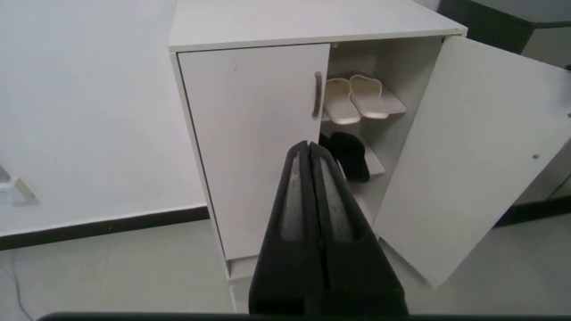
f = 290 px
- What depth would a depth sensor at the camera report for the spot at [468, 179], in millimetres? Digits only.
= 679
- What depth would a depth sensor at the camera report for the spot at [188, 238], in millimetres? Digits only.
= 1124
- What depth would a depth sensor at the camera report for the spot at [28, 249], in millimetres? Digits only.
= 1072
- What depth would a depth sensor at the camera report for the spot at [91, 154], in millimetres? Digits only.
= 887
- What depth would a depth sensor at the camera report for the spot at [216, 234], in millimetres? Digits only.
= 794
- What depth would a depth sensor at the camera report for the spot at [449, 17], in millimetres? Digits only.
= 777
